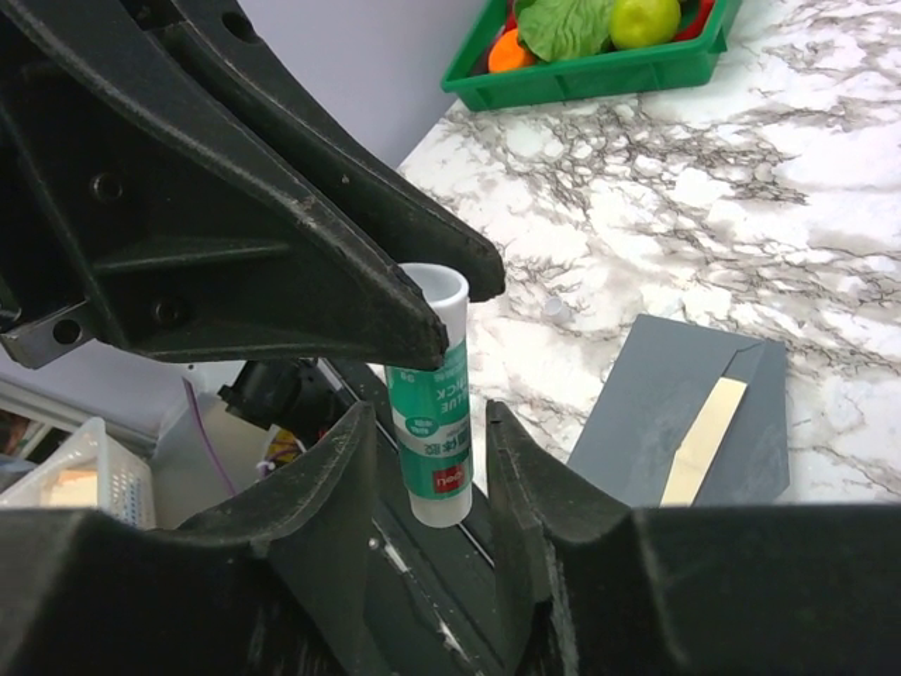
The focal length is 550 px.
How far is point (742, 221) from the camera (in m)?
0.497
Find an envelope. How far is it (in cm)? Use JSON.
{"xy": [651, 409], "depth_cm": 45.8}
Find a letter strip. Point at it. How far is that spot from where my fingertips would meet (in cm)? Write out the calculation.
Where the fingertips would meet: pixel (431, 414), depth ≈ 14.9 cm
Letter strip: pixel (704, 440), depth ≈ 42.2 cm
Forward = object depth - fingertip depth = 42.2 - 14.9 = 27.3 cm
Right of the fingertips ≈ 19.8 cm
Down from the fingertips ≈ 5.6 cm
Straight-line distance = √(forward² + right² + down²) = √(27.3² + 19.8² + 5.6²) = 34.2 cm
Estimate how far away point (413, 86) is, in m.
0.842
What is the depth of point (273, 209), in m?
0.104
